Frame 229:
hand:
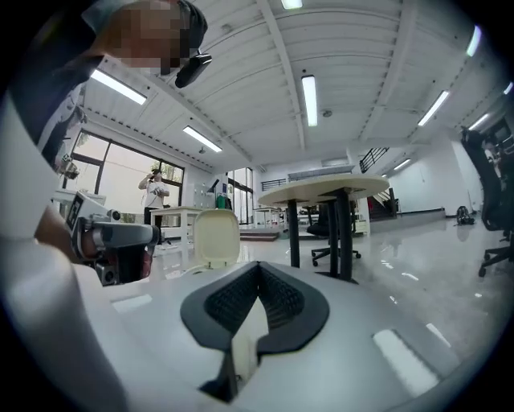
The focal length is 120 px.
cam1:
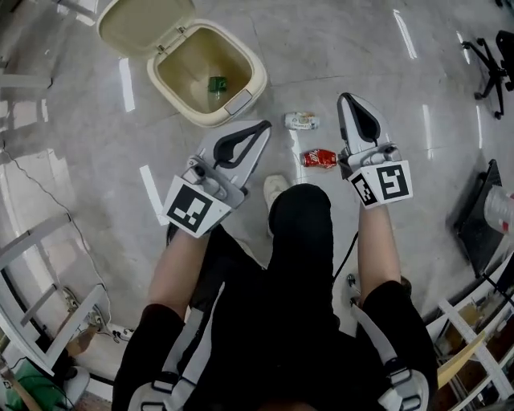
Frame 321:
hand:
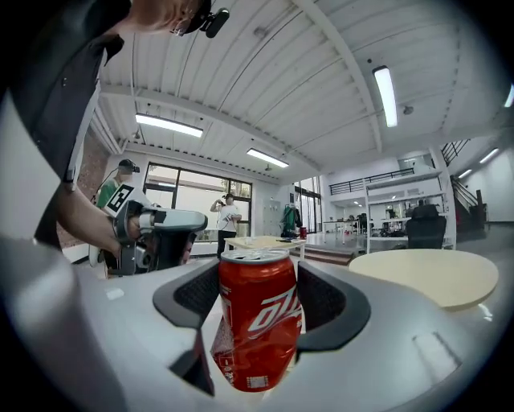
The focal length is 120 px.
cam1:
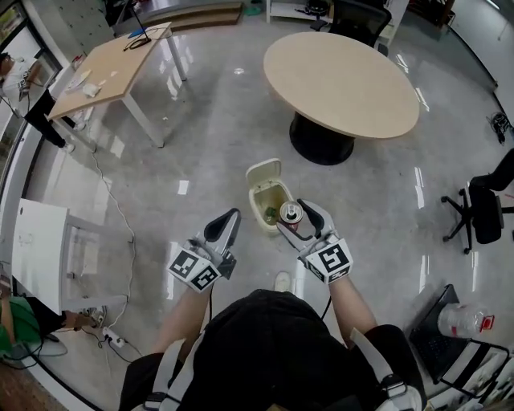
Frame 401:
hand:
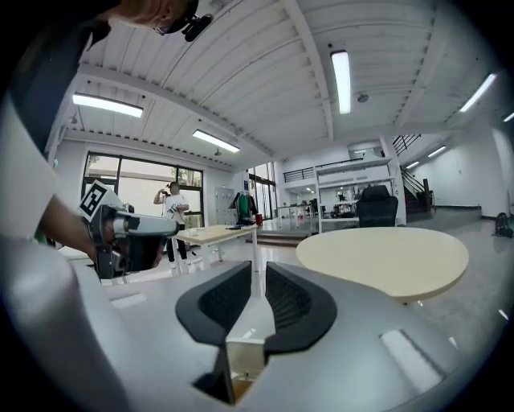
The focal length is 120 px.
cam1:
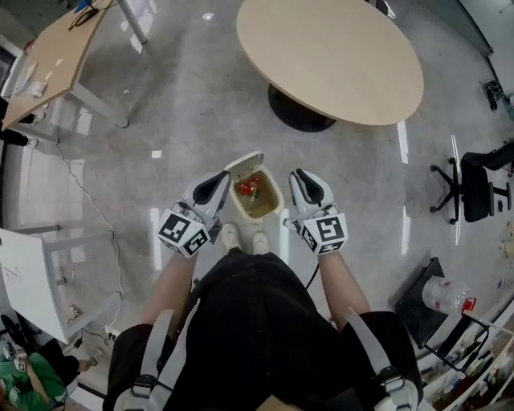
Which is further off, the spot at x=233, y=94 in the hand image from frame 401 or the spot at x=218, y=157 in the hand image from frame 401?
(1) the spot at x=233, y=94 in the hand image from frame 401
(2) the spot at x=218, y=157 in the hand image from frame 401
(2)
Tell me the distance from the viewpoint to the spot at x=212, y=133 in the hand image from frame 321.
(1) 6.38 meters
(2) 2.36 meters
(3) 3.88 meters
(2)
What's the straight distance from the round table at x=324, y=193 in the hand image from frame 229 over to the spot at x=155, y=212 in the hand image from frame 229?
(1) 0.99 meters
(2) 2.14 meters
(2)
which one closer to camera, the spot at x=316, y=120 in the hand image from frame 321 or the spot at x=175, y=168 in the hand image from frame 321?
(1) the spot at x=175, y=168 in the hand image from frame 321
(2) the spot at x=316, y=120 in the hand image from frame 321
(2)
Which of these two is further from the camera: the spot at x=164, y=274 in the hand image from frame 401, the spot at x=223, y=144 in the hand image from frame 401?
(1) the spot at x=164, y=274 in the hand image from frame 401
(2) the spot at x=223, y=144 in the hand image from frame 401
(2)
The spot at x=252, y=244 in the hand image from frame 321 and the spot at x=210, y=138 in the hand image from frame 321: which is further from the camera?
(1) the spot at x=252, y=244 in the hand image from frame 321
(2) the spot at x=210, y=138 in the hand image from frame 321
(2)
